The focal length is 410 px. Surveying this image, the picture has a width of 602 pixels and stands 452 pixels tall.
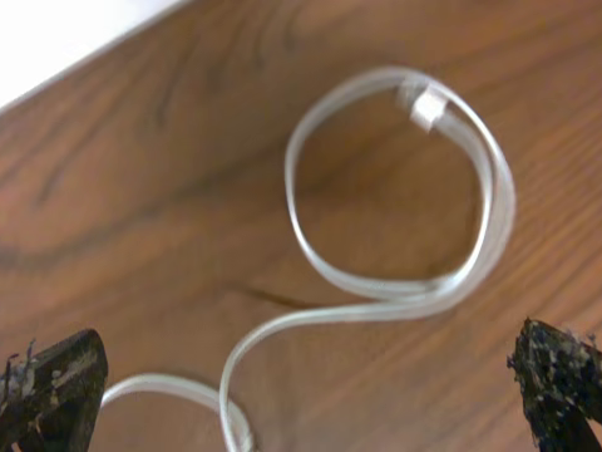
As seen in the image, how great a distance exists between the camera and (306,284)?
21.6 cm

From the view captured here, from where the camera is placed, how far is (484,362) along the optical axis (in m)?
0.207

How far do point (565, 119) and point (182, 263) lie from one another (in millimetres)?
233

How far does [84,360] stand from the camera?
0.087 m

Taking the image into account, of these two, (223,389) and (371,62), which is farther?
(371,62)

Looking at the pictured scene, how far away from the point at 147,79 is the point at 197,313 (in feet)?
0.463

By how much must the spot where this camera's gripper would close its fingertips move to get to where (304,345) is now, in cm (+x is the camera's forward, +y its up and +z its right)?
(11.4, -2.7, 0.2)

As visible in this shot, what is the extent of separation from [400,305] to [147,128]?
17.3 cm

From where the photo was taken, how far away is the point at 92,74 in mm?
242

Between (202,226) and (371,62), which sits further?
(371,62)

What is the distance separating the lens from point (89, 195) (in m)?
0.227

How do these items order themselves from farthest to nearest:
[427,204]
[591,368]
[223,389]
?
[427,204] → [223,389] → [591,368]

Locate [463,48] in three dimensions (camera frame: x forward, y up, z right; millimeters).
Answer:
(246, 108, 99)

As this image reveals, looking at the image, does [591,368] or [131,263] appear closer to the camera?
[591,368]

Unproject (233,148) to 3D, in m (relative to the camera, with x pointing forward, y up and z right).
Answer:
(0.232, 0.044, -0.038)

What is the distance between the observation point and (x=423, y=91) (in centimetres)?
23.9

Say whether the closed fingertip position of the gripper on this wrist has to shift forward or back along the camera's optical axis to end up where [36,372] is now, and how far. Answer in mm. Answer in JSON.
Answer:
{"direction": "back", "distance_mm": 19}

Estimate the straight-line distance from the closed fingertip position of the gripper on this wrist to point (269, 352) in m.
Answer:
0.119

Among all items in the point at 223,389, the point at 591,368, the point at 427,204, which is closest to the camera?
the point at 591,368

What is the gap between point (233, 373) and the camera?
20.7 centimetres

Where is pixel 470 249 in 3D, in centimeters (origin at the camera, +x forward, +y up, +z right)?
(21.9, -1.3, 9.2)

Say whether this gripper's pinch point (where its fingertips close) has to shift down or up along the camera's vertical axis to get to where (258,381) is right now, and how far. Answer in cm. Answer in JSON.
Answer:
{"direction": "down", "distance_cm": 4.4}

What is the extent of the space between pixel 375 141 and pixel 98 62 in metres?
0.173

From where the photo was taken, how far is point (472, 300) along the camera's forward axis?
21.4 cm

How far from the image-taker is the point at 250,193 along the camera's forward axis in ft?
0.743

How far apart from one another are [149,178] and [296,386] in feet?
0.451

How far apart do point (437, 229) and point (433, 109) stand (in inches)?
2.80
